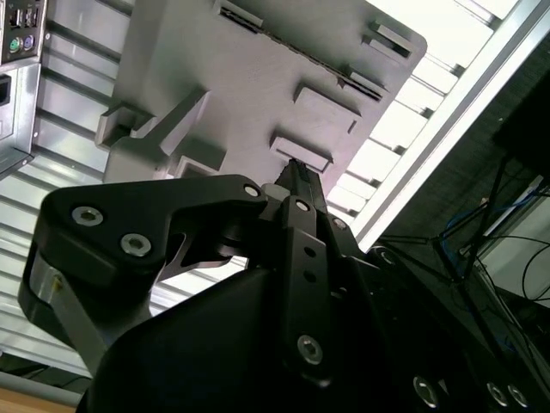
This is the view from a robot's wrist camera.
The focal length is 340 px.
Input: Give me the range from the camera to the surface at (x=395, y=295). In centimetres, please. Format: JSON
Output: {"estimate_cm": 9.3}
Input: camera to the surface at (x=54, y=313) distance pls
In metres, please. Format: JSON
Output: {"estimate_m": 0.080}
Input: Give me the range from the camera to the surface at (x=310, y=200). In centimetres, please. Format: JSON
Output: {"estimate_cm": 13.9}
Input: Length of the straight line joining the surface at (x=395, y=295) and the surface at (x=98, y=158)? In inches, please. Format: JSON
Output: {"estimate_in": 12.7}
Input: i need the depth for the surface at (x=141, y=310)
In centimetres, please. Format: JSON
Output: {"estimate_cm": 7.4}
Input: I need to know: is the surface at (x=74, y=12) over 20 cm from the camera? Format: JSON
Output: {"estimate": true}
